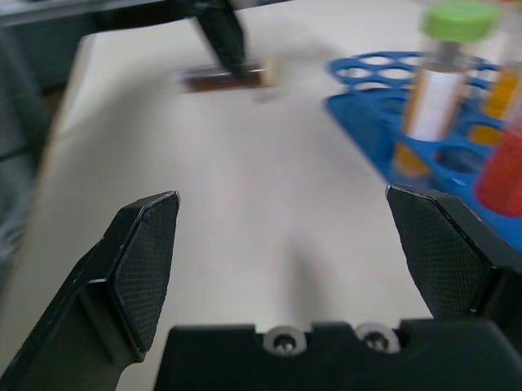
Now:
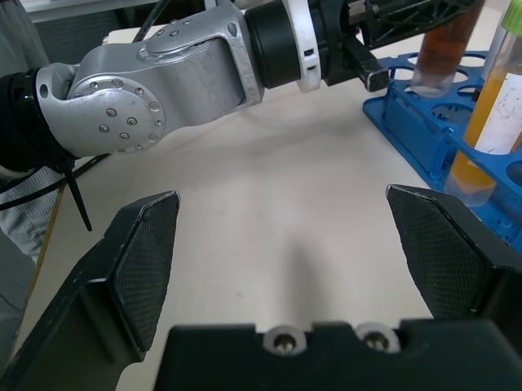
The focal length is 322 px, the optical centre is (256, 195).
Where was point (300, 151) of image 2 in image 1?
[264, 144]
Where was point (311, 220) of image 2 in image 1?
[270, 205]
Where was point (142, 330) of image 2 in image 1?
on the gripper
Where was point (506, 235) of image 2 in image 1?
hidden
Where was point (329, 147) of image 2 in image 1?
[291, 141]
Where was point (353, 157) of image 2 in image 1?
[312, 149]
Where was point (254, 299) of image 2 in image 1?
[217, 275]
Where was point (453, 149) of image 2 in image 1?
[395, 139]
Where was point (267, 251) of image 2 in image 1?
[229, 233]
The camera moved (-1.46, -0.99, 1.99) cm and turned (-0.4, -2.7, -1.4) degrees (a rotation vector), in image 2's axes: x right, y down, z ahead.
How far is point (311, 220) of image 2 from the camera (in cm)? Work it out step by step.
Same point in image 1: (270, 205)
Lens distortion: small
Corrected for the turn = (270, 205) rotated by (0.4, 2.7, 1.4) degrees = (285, 203)
Shift in x = 285 - 311 = -26 px
Pixels from centre = 285 - 256 = 29 px
Depth = (focal length · move right - pixels from centre · move ahead) / shift = (322 · (-1.46) - 29 · 1.99) / (-26) = (-470.12 - 57.71) / (-26) = -527.83 / (-26) = 20.3 cm
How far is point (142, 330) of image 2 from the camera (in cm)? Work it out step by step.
Same point in image 1: it moves with the camera, so can't triangulate
Estimated depth ≈ 7.0 cm
